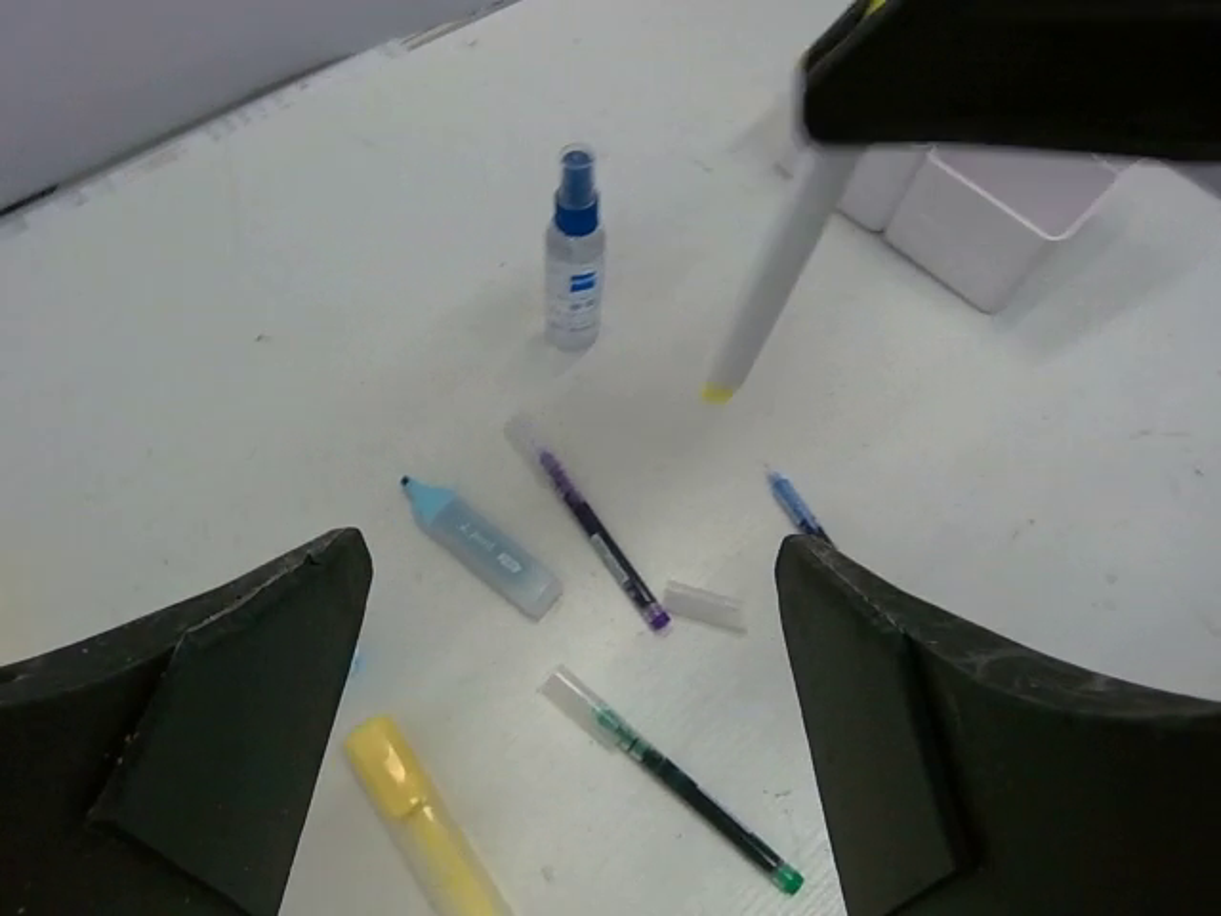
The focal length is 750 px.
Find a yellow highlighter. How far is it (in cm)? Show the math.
Position in the image: (447, 869)
Edge pixels: (397, 843), (448, 812)
Apparent size = √((448 - 397)² + (843 - 812)²) = 60 px
Physical size ≈ 2.5 cm
Distance = focal length · physical size / apparent size = 750 · 2.5 / 60 = 31.2 cm
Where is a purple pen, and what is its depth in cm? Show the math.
Position in the image: (519, 430)
Edge pixels: (512, 420), (667, 628)
Apparent size = √((667 - 512)² + (628 - 420)²) = 259 px
Physical size ≈ 14.4 cm
Distance = focal length · physical size / apparent size = 750 · 14.4 / 259 = 41.7 cm
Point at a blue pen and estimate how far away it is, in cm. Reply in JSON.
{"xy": [786, 495], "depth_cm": 40.8}
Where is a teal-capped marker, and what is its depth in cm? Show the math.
Position in the image: (443, 514)
Edge pixels: (401, 483), (552, 603)
Apparent size = √((552 - 401)² + (603 - 483)²) = 193 px
Physical size ≈ 10.2 cm
Distance = focal length · physical size / apparent size = 750 · 10.2 / 193 = 39.6 cm
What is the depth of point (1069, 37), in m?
0.134
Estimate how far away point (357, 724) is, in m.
0.346
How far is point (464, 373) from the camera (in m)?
0.438
